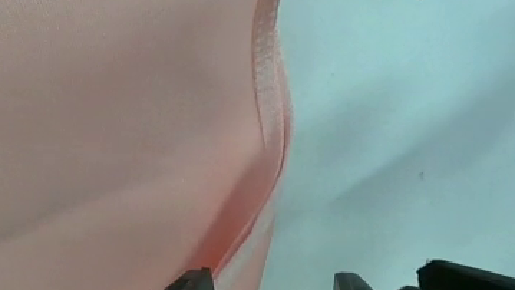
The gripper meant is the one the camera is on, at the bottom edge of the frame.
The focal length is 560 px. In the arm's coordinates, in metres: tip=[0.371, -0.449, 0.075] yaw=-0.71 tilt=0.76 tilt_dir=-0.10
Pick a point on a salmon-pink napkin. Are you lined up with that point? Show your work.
Salmon-pink napkin: pixel (62, 109)
Spot straight below the gripper: (172, 206)
Gap right in the image ≈ -0.030 m
Gap up in the image ≈ 0.041 m
Image right, in the arm's axes = (cos(yaw), sin(yaw)) = (cos(-0.71), sin(-0.71)) = (0.758, -0.652)
Image up, in the arm's axes = (-sin(yaw), cos(yaw)) = (0.652, 0.758)
Move = gap right × image right + gap up × image up = -0.030 × (0.758, -0.652) + 0.041 × (0.652, 0.758) = (0.004, 0.051) m
Goal = tip + move = (0.371, -0.449) + (0.004, 0.051) = (0.375, -0.398) m
Distance to move = √(0.004² + 0.051²) = 0.051 m
Lined up (within 0.02 m)? 0.051 ≥ 0.02, so no
